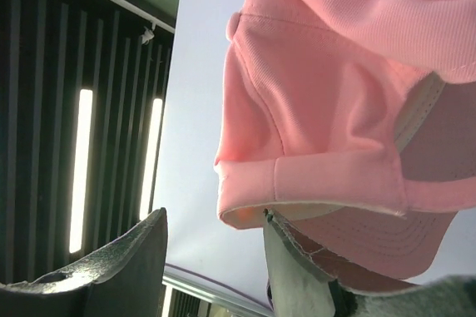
the pink hat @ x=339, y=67 range from camera ... 17.0cm
end effector lateral offset to the pink hat ... Right by 6.6cm
fingertips to the brim @ x=394, y=246 ... 13.1cm
